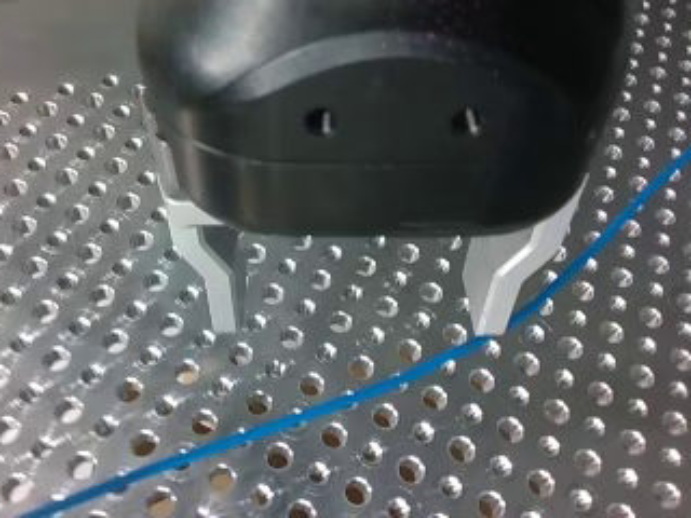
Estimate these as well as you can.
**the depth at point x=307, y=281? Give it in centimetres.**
25.7 cm.

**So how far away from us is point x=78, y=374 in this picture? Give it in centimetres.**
22.2 cm.

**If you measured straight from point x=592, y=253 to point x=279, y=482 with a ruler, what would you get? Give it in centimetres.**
16.3 cm.

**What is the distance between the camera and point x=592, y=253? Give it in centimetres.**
28.3 cm.

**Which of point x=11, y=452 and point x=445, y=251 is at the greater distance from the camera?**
Point x=445, y=251.

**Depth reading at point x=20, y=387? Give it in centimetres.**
21.7 cm.

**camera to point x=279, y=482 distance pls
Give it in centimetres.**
21.3 cm.

